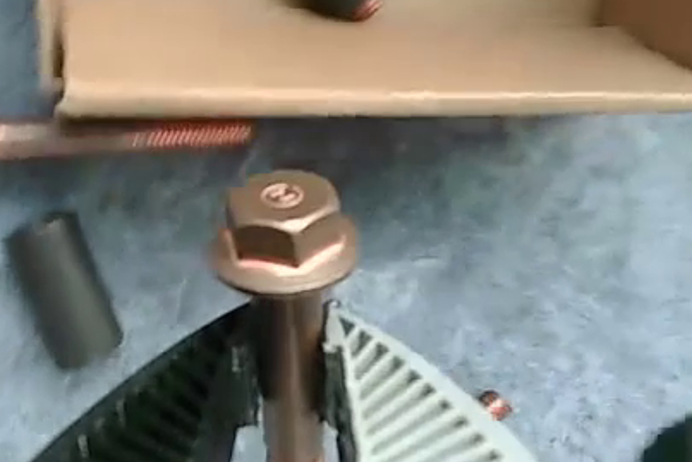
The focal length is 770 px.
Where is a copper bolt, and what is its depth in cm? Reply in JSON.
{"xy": [285, 253], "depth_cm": 10.5}
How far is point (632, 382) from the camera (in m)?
0.250
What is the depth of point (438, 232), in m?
0.224
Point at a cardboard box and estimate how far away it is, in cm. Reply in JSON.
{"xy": [387, 78], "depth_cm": 16.6}
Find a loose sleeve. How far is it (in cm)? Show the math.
Position in the image: (64, 289)
Endpoints: (34, 221), (93, 362)
Size in pixels = √((93 - 34)² + (362 - 221)²) = 153 px
Physical size ≈ 3.6 cm
Depth = focal length × physical size / size in pixels = 770 × 3.6 / 153 = 18.1 cm
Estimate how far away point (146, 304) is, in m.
0.202
